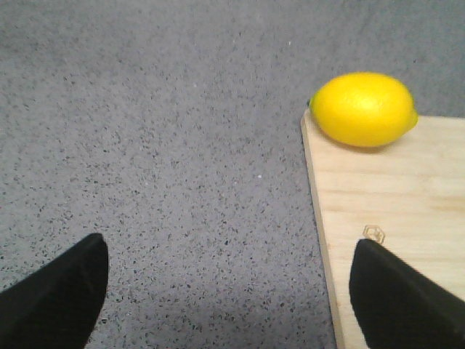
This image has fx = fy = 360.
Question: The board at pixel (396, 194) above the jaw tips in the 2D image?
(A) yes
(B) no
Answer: A

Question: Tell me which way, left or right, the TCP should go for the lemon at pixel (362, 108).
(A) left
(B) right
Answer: B

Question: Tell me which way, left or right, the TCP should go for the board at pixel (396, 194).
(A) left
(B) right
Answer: B

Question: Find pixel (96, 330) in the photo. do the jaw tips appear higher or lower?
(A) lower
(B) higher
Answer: B

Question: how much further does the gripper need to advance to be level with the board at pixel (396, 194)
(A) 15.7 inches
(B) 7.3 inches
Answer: B

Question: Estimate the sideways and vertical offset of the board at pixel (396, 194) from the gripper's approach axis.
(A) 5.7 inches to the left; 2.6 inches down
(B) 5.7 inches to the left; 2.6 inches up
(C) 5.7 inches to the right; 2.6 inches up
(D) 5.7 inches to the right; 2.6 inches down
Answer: D

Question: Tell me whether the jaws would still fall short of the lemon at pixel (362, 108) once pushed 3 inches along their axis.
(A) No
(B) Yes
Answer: B

